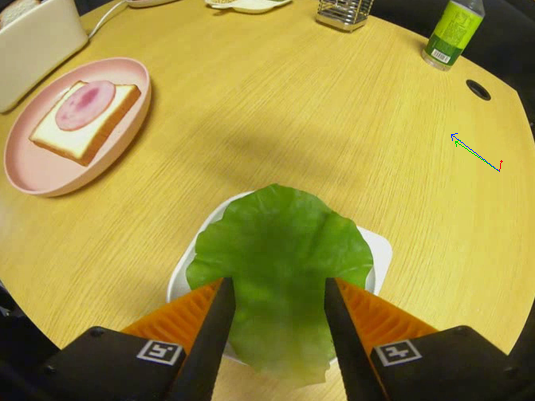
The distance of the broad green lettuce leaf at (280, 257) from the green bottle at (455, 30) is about 42.8 centimeters.
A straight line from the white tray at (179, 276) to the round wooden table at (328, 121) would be 20.9 centimeters long.
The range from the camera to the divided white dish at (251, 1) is 36.0 centimeters.
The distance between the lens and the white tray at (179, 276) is 17.2 centimeters.
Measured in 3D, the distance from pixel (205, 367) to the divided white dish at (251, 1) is 58.0 centimeters.
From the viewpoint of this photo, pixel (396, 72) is 29.2 centimeters away.
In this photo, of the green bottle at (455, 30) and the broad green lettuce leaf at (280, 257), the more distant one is the green bottle.
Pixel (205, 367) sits 7.5 centimeters from the camera.
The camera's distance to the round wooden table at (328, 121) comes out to 24.4 centimeters.
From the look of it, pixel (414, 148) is 23.4 centimeters from the camera.
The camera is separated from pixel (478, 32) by 30.8 centimeters.
